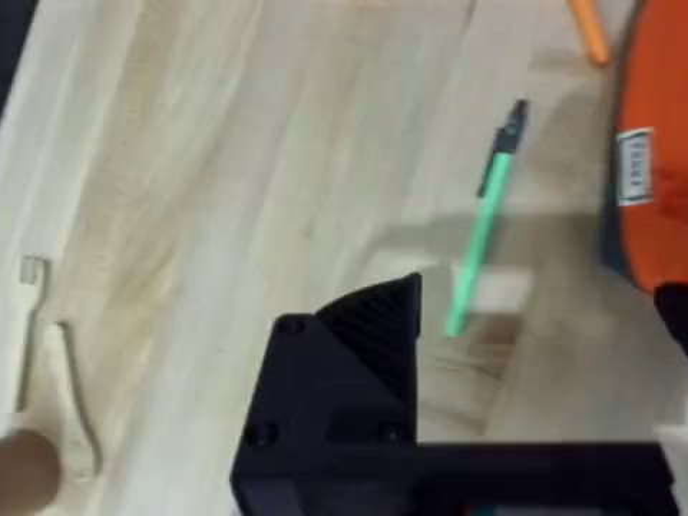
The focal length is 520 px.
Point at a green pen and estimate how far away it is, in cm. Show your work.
Pixel: (478, 245)
Edges: (448, 335), (519, 99)
Apparent size = √((519 - 448)² + (335 - 99)²) = 246 px
Physical size ≈ 14.6 cm
Distance = focal length · physical size / apparent size = 520 · 14.6 / 246 = 30.9 cm
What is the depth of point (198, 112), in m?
0.358
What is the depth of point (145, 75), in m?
0.367
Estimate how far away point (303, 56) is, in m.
0.345
